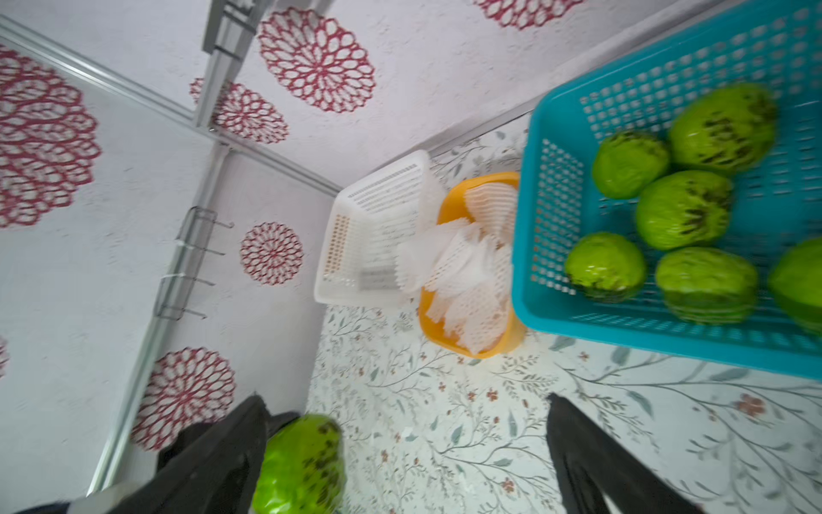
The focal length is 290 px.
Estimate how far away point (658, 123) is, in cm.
32.3
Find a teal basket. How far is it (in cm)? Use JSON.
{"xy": [555, 215], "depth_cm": 34.9}
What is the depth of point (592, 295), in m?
0.311
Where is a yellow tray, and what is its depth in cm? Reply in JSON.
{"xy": [432, 333], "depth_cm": 44.6}
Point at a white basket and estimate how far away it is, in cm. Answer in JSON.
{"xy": [375, 218], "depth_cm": 76.0}
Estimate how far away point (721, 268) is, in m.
0.232
